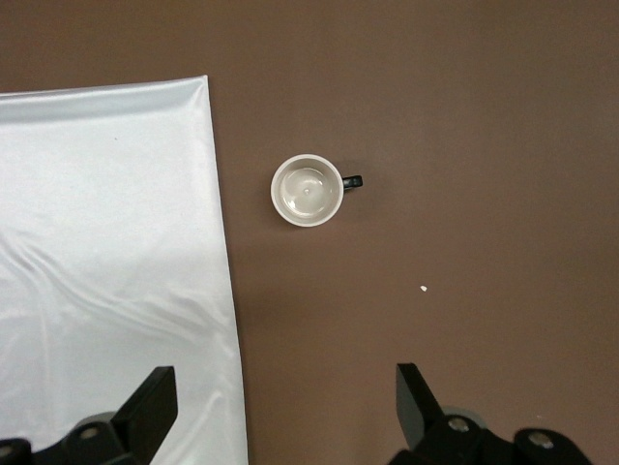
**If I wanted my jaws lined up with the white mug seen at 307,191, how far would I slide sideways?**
Right: 8mm.

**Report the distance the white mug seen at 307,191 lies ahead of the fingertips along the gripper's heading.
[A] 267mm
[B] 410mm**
[B] 410mm

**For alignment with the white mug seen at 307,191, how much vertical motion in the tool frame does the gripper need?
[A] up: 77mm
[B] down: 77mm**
[A] up: 77mm

